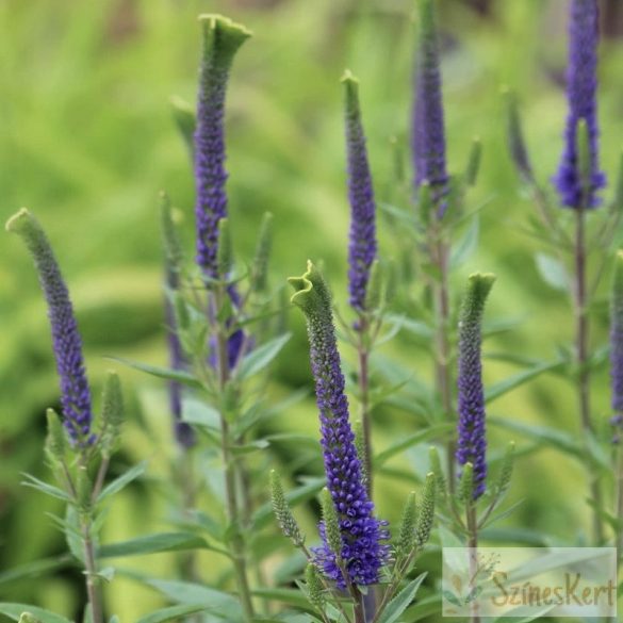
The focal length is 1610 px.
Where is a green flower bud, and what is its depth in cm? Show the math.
Location: (111, 413)
Opposite edges: (109, 457), (114, 372)
Size in the image = sqrt((114 - 109)^2 + (457 - 372)^2) = 85 px
Real size: about 3.5 cm
Distance from the camera = focal length * real size / size in the image = 1610 * 3.5 / 85 = 66.3 cm
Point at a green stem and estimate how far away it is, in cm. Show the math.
Location: (584, 366)
Opposite edges: (577, 210), (596, 542)
Size in the image = sqrt((596 - 577)^2 + (542 - 210)^2) = 333 px
Real size: about 16.6 cm
Distance from the camera = focal length * real size / size in the image = 1610 * 16.6 / 333 = 80.3 cm
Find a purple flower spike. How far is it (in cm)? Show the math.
Location: (340, 447)
Opposite edges: (308, 265), (362, 585)
Size in the image = sqrt((362 - 308)^2 + (585 - 265)^2) = 325 px
Real size: about 11.1 cm
Distance from the camera = focal length * real size / size in the image = 1610 * 11.1 / 325 = 55.0 cm
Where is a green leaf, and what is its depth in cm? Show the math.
Location: (153, 544)
Opposite edges: (98, 551), (203, 539)
Size in the image = sqrt((203 - 98)^2 + (551 - 539)^2) = 106 px
Real size: about 4.6 cm
Distance from the camera = focal length * real size / size in the image = 1610 * 4.6 / 106 = 69.9 cm
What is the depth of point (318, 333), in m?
0.54
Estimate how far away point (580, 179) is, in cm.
77.2
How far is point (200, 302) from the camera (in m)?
0.73
